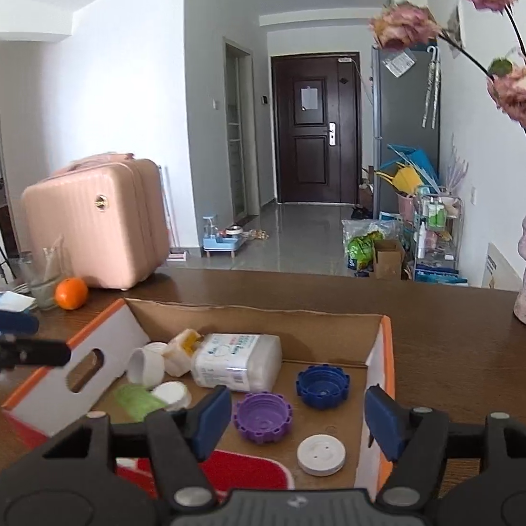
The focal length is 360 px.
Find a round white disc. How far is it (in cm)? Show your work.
Position in the image: (320, 452)
Edge pixels: (297, 455), (345, 455)
Size in the image = 345 - 297 = 48 px
True size ≈ 4.0 cm
Depth = focal length × true size / size in the image = 360 × 4.0 / 48 = 30.0 cm
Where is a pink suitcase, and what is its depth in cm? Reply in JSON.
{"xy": [103, 203], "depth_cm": 51.2}
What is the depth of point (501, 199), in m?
1.198
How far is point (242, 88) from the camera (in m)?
3.492
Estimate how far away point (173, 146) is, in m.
2.520
